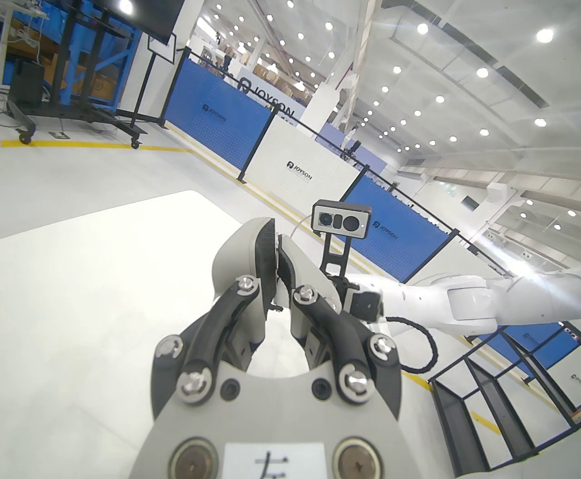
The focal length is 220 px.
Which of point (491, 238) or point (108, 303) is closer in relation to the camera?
point (108, 303)

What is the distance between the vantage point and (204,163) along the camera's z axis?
9.681 ft

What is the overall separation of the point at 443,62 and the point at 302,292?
5.647 metres

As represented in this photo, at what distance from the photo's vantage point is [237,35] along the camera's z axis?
5699 mm

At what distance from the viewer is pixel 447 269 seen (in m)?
2.993

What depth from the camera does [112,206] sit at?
1.377m

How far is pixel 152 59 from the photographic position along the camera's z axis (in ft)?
7.486

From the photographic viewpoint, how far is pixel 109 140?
1968 millimetres

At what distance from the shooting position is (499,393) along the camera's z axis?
150.6cm

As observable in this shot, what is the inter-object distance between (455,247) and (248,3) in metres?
6.830

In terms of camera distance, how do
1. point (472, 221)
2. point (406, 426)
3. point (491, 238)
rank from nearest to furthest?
point (406, 426) < point (491, 238) < point (472, 221)

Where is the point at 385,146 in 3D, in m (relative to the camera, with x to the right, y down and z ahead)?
(3.185, -2.860, 6.607)

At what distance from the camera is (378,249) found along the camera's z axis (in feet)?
10.382

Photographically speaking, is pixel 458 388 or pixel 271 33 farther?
pixel 271 33

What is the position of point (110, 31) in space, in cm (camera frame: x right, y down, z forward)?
(-142.1, -171.4, 159.7)

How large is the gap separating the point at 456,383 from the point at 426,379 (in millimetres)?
512

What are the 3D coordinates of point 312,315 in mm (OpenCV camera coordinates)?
(12, 32, 90)

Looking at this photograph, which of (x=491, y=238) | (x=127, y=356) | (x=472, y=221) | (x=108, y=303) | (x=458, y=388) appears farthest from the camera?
(x=472, y=221)

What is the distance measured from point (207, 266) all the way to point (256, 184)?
292.6 cm

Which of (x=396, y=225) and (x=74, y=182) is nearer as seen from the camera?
(x=74, y=182)

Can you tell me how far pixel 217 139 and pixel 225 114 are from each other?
0.364 metres

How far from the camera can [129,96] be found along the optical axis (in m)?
2.553

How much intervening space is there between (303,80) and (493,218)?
6.062 m
